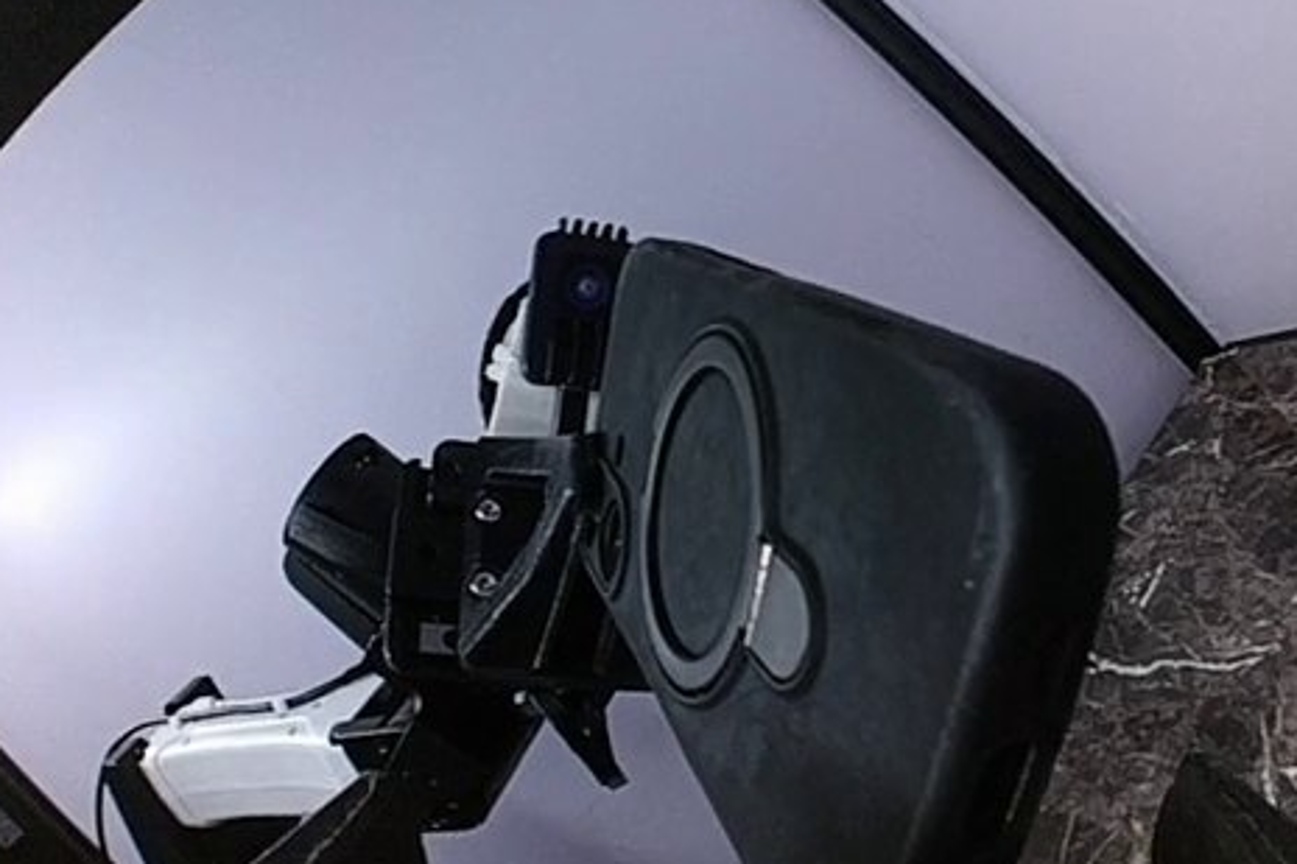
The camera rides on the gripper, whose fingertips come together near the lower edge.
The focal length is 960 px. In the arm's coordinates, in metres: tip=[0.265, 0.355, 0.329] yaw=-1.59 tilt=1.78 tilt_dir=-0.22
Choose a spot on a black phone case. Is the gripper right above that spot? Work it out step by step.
Black phone case: pixel (856, 541)
Where the gripper would land: (805, 844)
Error right in the image ≈ 0.027 m
Error up in the image ≈ 0.009 m
Image right, in the arm's axes = (cos(yaw), sin(yaw)) = (cos(-1.59), sin(-1.59)) = (-0.019, -1.000)
Image up, in the arm's axes = (-sin(yaw), cos(yaw)) = (1.000, -0.019)
Move = error right × image right + error up × image up = 0.027 × (-0.019, -1.000) + 0.009 × (1.000, -0.019) = (0.008, -0.027) m
Target = tip + move = (0.265, 0.355) + (0.008, -0.027) = (0.273, 0.328) m
Distance to move = √(0.008² + (-0.027)²) = 0.028 m
Lined up (within 0.02 m)? 0.028 ≥ 0.02, so no
